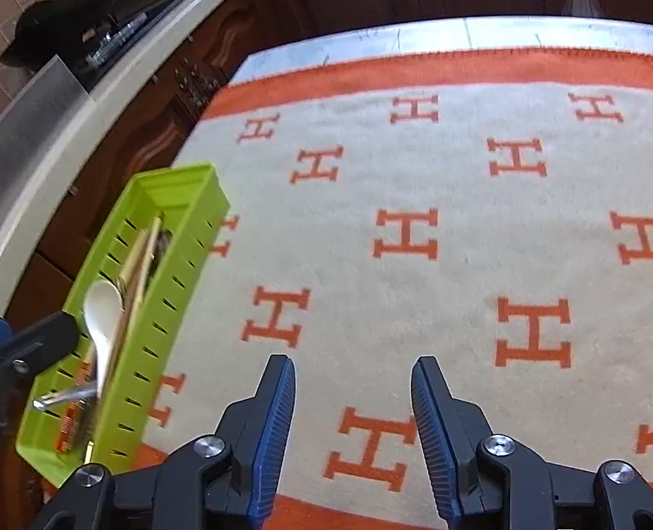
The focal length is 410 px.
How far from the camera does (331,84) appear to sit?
44.1 cm

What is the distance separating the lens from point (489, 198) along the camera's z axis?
282mm

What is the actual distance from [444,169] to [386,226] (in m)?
0.07

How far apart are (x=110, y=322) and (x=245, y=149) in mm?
227

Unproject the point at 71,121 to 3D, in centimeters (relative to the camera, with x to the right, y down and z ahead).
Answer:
(-36.7, -20.4, 47.5)

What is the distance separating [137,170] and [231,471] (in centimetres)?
59.4

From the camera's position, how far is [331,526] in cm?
19.8

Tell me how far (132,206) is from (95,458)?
10.09 inches

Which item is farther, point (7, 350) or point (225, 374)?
point (225, 374)

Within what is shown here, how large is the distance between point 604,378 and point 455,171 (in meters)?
0.19

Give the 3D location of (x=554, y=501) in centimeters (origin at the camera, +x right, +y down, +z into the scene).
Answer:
(4.6, 4.8, 6.3)

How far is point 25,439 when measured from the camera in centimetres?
26.2

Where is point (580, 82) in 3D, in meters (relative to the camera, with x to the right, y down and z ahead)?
(0.249, -0.183, 0.318)

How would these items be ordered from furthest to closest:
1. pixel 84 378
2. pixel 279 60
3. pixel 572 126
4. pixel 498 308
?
pixel 279 60
pixel 84 378
pixel 572 126
pixel 498 308

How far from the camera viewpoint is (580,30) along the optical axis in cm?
37.1

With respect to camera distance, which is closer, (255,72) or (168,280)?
(168,280)

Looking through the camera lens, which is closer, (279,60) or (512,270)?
(512,270)

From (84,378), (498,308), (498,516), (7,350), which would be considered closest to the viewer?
(498,516)

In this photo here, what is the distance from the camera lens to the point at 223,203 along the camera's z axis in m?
0.37

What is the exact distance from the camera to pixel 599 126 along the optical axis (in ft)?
0.93

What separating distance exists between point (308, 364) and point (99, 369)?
0.19m

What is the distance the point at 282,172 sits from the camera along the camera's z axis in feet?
1.24

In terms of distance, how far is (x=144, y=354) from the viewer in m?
0.28
